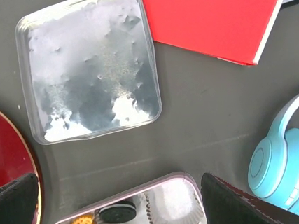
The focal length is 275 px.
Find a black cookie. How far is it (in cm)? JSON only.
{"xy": [117, 213], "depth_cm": 33.0}
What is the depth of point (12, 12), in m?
0.402
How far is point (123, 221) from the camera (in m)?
0.346
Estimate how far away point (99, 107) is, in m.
0.370
